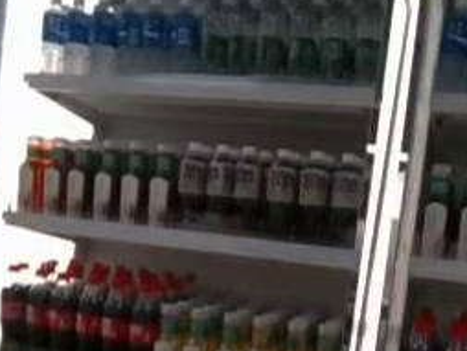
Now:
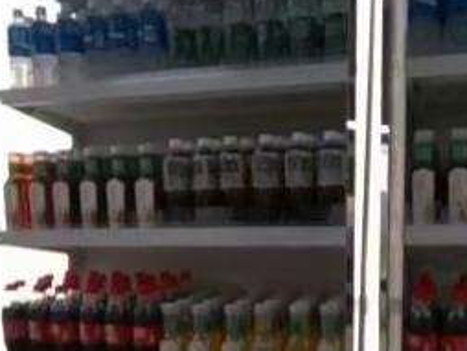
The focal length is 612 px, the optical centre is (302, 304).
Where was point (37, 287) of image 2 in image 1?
[40, 272]
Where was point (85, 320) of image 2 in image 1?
[83, 311]
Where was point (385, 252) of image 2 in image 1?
[389, 279]
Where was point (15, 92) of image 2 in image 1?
[43, 77]
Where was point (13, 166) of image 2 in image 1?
[32, 149]
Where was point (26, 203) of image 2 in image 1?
[40, 186]
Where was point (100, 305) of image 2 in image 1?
[100, 298]
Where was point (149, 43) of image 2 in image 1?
[182, 45]
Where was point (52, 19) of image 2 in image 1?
[89, 10]
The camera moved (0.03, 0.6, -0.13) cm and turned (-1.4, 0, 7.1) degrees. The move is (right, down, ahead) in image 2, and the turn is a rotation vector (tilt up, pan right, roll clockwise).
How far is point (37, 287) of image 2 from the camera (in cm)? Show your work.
Same point in image 1: (40, 272)
Lens distortion: small
With the camera's turn undone = (40, 272) rotated by (1.4, 0, -7.1) degrees = (37, 290)
Shift in y = 290 - 287 = 3 px, too small to triangulate
Depth: about 145.8 cm
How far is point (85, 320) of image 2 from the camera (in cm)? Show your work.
Same point in image 1: (83, 311)
Lens distortion: small
With the camera's turn undone = (83, 311) rotated by (1.4, 0, -7.1) degrees = (85, 323)
Shift in y = 323 - 320 = 3 px, too small to triangulate
Depth: about 139.8 cm
